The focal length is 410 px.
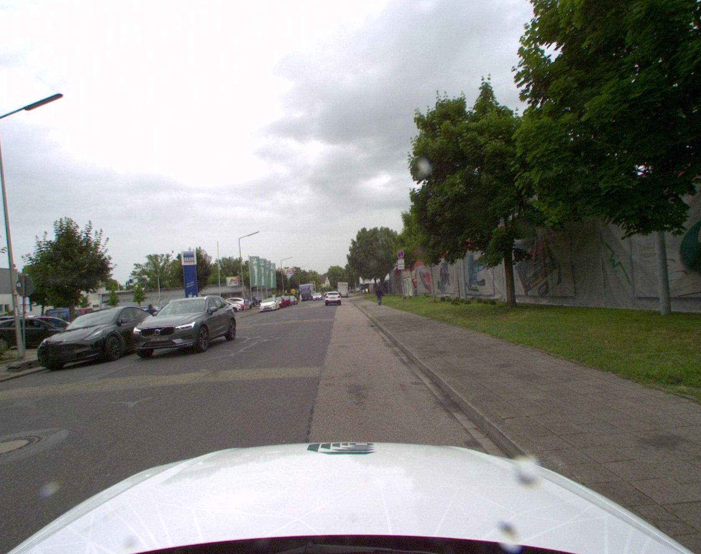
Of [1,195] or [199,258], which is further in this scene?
[199,258]

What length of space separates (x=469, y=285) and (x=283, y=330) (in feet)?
50.8

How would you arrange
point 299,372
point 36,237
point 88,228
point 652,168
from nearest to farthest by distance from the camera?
point 299,372 → point 652,168 → point 36,237 → point 88,228

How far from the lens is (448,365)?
7.22 metres

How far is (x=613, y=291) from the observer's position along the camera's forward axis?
1366cm

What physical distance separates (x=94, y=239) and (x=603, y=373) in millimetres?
24030

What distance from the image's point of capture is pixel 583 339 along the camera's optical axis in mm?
8042

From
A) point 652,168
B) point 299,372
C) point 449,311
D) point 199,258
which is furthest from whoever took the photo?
point 199,258

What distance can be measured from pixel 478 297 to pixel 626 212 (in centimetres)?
1693

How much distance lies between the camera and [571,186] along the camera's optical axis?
7797 millimetres

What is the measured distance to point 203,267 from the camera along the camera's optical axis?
128 ft

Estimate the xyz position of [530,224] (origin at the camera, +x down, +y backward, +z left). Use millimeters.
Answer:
(-1701, -13669, -5899)

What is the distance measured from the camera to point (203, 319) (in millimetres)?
11689

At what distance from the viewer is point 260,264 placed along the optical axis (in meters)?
52.9

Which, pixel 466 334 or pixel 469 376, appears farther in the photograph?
pixel 466 334

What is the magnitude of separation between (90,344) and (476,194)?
1304 cm

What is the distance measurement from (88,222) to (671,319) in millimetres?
25943

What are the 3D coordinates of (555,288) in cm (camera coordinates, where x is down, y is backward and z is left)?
(47, -1721, -850)

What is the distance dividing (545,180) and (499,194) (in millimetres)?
6408

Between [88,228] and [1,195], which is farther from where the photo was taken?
[88,228]

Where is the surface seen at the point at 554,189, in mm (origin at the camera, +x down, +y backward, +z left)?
(-1600, -7785, -3802)

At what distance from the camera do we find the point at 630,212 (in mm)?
7273

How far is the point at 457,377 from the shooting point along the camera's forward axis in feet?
20.6
